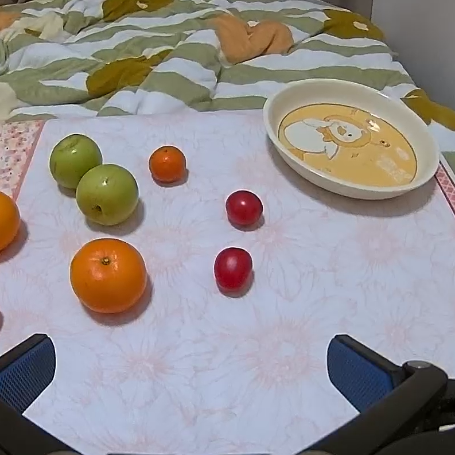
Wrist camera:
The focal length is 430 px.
In image terms, the vertical direction the large orange at (107, 268) must move to reach the cream oval dish at (346, 136) is up.
Horizontally in the image, the cream oval dish at (346, 136) is, relative to the large orange at (107, 268), to the right.
the depth move for the large orange at (107, 268) to reach the cream oval dish at (346, 136), relative to the camera, is farther
